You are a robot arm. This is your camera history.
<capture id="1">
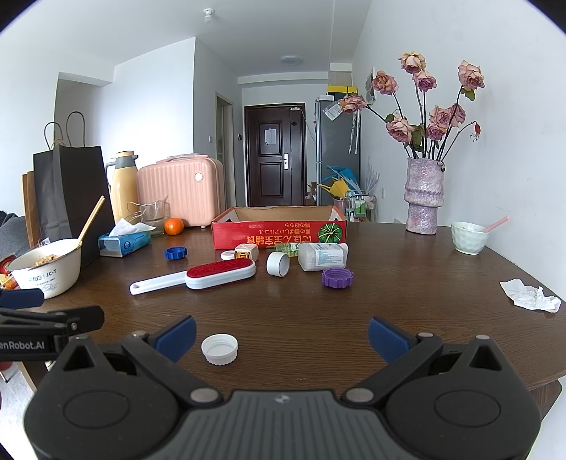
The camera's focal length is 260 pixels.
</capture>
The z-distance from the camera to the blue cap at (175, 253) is 57.8 centimetres.
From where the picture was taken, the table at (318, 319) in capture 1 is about 34.9 centimetres away.
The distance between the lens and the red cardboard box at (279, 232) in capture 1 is 62.9 centimetres.
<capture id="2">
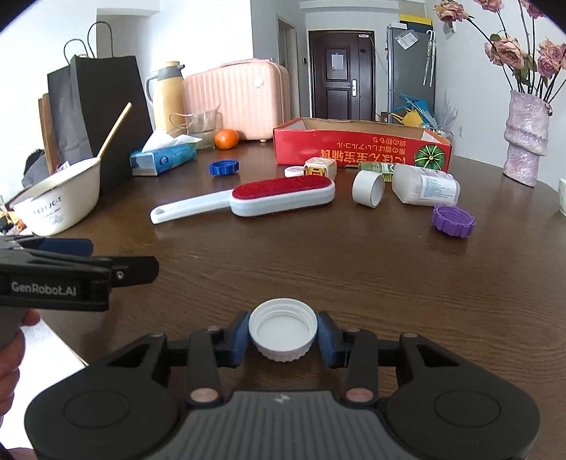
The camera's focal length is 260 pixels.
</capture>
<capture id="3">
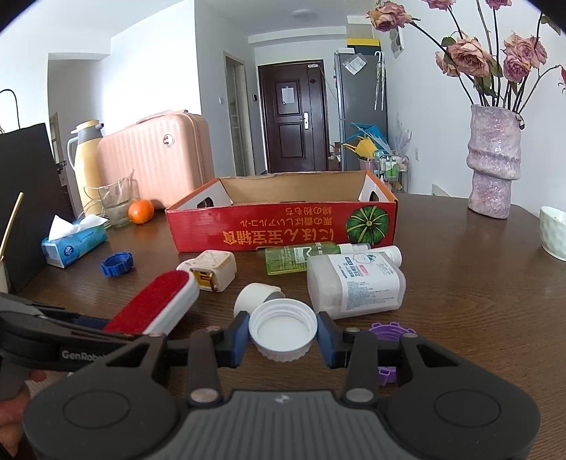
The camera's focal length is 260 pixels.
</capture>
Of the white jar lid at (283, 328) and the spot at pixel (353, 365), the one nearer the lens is the spot at pixel (353, 365).
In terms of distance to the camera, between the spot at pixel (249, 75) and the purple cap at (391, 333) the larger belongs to the spot at pixel (249, 75).
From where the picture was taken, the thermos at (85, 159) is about 60.8 centimetres away.
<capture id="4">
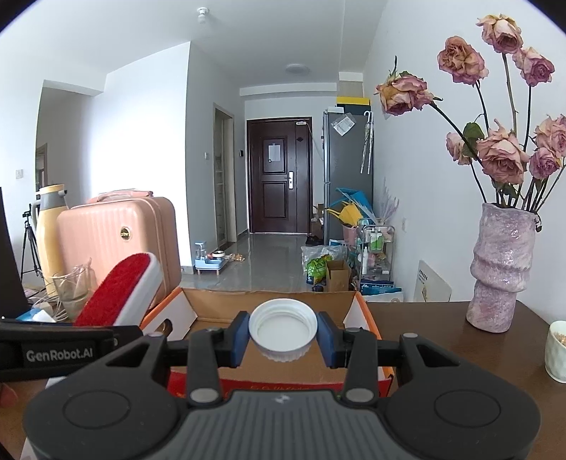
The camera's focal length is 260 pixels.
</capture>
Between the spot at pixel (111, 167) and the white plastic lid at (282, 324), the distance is 347.4 centimetres.
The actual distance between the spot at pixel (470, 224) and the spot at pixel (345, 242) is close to 189.1 centimetres.
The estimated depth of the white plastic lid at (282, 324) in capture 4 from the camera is 13.7 centimetres.
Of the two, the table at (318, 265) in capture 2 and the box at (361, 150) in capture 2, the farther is the box.
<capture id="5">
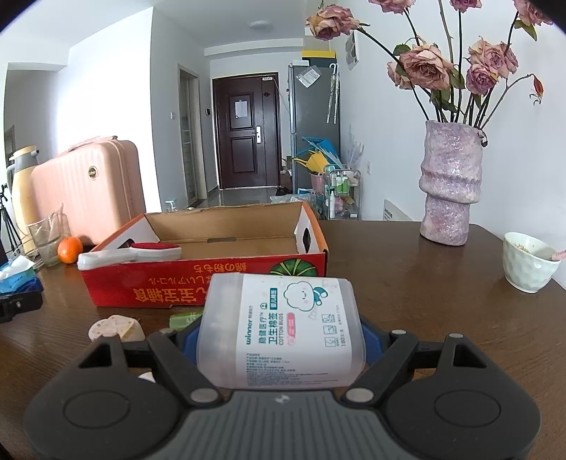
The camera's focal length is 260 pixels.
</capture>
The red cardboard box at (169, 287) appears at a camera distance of 28.9 centimetres.
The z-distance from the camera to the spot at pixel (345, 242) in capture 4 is 271.9 centimetres.
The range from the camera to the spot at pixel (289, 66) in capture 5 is 259.1 centimetres.
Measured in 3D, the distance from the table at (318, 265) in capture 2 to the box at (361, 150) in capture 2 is 29.4 centimetres.
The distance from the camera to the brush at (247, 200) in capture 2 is 29.8 centimetres.
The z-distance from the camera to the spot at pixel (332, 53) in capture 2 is 392.6 centimetres.
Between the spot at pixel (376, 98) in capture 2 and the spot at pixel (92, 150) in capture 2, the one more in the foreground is the spot at pixel (92, 150) in capture 2.
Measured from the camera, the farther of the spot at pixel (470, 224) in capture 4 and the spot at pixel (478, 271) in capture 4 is the spot at pixel (470, 224) in capture 4.
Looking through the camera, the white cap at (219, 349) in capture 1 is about 26.7 centimetres away.
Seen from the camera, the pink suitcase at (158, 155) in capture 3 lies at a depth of 56.2 centimetres.
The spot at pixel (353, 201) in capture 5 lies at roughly 201.9 centimetres from the camera.
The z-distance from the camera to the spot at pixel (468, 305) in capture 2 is 16.9 centimetres.
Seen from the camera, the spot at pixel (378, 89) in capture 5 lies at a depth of 140.8 centimetres.
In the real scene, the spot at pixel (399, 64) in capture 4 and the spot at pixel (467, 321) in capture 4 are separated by 185.6 centimetres, point to point.
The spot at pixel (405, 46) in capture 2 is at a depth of 221.9 centimetres.
